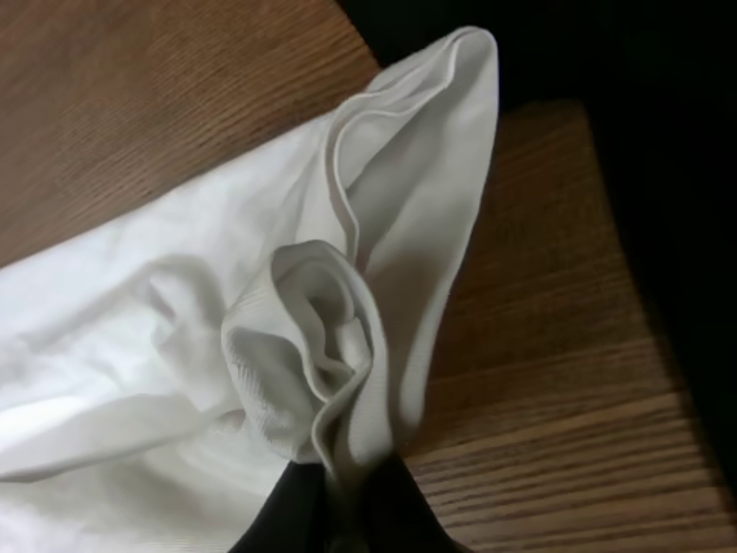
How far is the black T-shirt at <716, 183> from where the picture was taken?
The black T-shirt at <716, 183> sits about 150mm away.
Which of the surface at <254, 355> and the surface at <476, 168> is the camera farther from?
I think the surface at <476, 168>.
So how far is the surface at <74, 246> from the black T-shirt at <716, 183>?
It's about 264mm.
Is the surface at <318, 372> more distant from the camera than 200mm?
no
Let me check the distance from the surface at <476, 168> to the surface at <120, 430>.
210mm
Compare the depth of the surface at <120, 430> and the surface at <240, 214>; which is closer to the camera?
The surface at <240, 214> sits closer.
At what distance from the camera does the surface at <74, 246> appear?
About 239mm.
